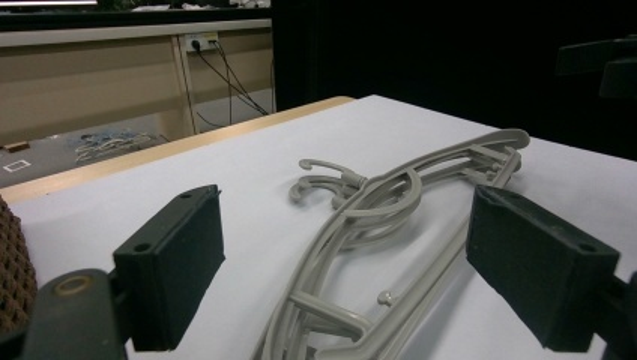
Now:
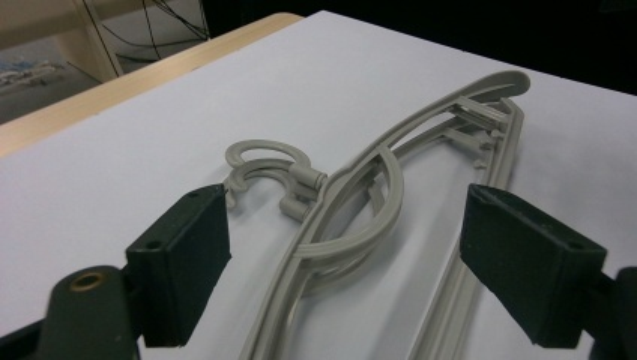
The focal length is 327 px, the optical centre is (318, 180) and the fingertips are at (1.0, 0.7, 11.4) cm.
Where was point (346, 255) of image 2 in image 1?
[376, 222]
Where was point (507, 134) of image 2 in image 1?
[504, 166]
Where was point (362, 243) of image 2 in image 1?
[388, 214]
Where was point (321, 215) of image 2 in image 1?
[361, 197]
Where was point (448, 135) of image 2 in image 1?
[464, 172]
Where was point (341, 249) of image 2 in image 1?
[373, 214]
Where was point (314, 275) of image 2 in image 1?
[352, 233]
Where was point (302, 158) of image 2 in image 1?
[350, 171]
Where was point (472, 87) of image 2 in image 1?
[482, 139]
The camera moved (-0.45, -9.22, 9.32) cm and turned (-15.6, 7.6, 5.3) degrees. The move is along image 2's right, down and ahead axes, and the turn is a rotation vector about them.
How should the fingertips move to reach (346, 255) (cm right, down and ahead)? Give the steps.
In image 1: (376, 222)
Lens distortion: small
With the camera's turn undone = (376, 222) rotated by (15.6, -7.6, -5.3) degrees = (331, 129)
Parallax in y = 129 - 255 = -126 px
Pixels from centre = 129 - 180 = -51 px
Depth = (focal length * move down - pixels from centre * move ahead) / parallax = (327 * (-9.22) - (-51) * 9.32) / (-126) = (-3014.94 - (-475.32)) / (-126) = -2539.62 / (-126) = 20.2 cm
Right of the camera = (x - centre x) * depth / focal length = (346 - 318) * 20.2 / 327 = 1.7 cm
Down from the camera = (y - centre y) * depth / focal length = (255 - 180) * 20.2 / 327 = 4.6 cm
From the fingertips = (right, down, depth) - fingertips = (1.7, 4.6, 20.2) - (1.0, 0.7, 11.4) = (0.7, 3.9, 8.8) cm
If I closed now, would that point be between the fingertips? no
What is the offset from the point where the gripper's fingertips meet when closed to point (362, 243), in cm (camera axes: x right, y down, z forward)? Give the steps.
In image 1: (388, 214)
Lens distortion: small
With the camera's turn undone = (388, 214) rotated by (15.6, -7.6, -5.3) degrees = (343, 120)
Parallax in y = 120 - 243 = -123 px
Pixels from centre = 120 - 180 = -60 px
Depth = (focal length * move down - pixels from centre * move ahead) / parallax = (327 * (-9.22) - (-60) * 9.32) / (-123) = (-3014.94 - (-559.2)) / (-123) = -2455.74 / (-123) = 20.0 cm
Right of the camera = (x - centre x) * depth / focal length = (362 - 318) * 20.0 / 327 = 2.7 cm
Down from the camera = (y - centre y) * depth / focal length = (243 - 180) * 20.0 / 327 = 3.9 cm
From the fingertips = (right, down, depth) - fingertips = (2.7, 3.9, 20.0) - (1.0, 0.7, 11.4) = (1.7, 3.2, 8.6) cm
If I closed now, would that point be between the fingertips? no
